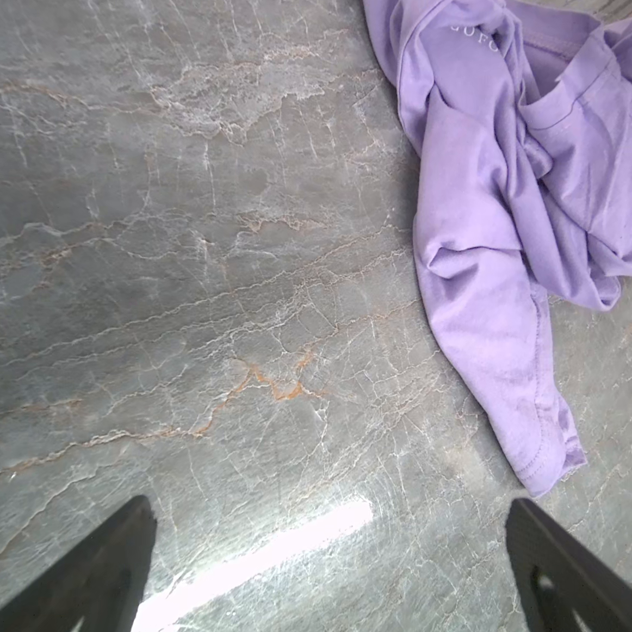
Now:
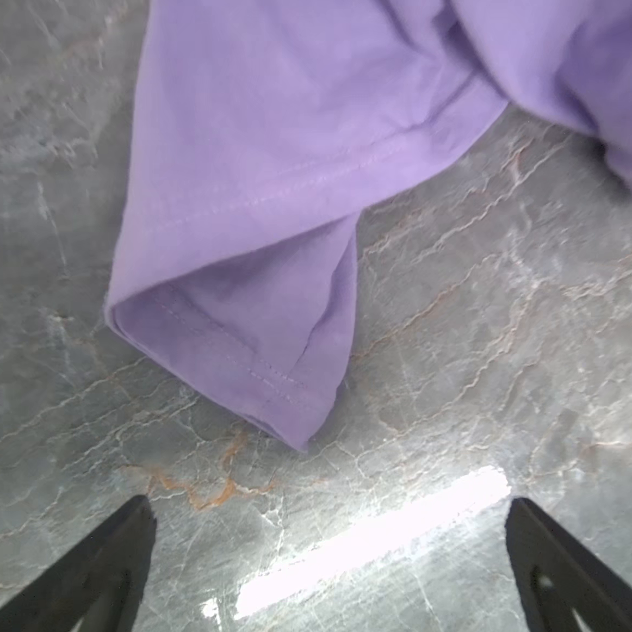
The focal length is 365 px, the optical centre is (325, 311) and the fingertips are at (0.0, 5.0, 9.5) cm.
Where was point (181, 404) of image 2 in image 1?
[275, 322]
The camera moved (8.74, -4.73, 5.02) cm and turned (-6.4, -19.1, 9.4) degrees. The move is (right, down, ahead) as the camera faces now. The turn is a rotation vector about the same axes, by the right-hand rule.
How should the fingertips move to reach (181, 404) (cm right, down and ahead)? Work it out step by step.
Same point in image 1: (275, 322)
Lens distortion: small
With the camera's turn undone = (275, 322) rotated by (6.4, 19.1, -9.4) degrees = (397, 279)
Disparity in x = 397 - 181 = 216 px
Pixels from centre = 397 - 325 = 72 px
Depth = (focal length * move right - pixels from centre * move ahead) / disparity = (365 * 8.74 - 72 * 5.02) / 216 = (3190.1 - 361.44) / 216 = 2828.66 / 216 = 13.1 cm
Right of the camera: about -5.2 cm
Down from the camera: about 3.1 cm
Offset = (right, down, depth) - fingertips = (-5.2, 3.1, 13.1) - (0.0, 5.0, 9.5) = (-5.2, -1.9, 3.6) cm
If I closed now, would that point be between the fingertips? no
